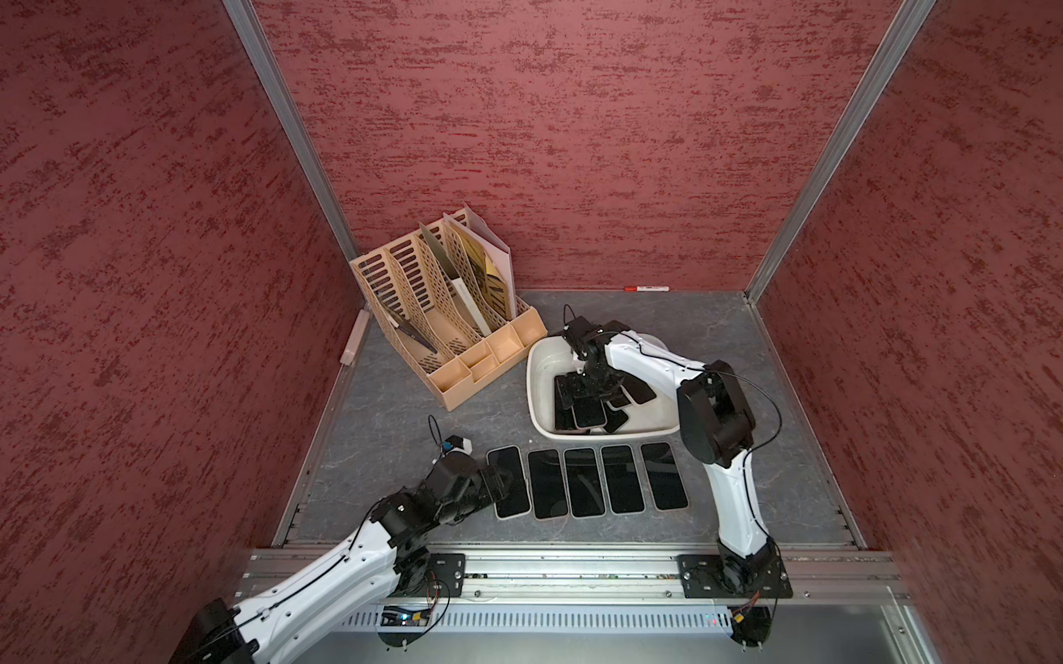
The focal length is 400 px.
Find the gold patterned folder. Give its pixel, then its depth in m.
(494, 272), 0.924 m
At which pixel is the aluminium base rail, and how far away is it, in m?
(499, 591), 0.748 m
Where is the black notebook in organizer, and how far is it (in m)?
(405, 325), 1.125 m
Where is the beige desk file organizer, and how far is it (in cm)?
(435, 286), 107.4 cm
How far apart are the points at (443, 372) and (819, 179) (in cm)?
101.3
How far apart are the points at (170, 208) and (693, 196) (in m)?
1.04
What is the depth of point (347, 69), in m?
0.80
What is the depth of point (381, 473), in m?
0.88
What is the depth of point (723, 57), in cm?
77.9
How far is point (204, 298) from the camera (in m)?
0.66
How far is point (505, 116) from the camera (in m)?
0.86
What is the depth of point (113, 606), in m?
0.53
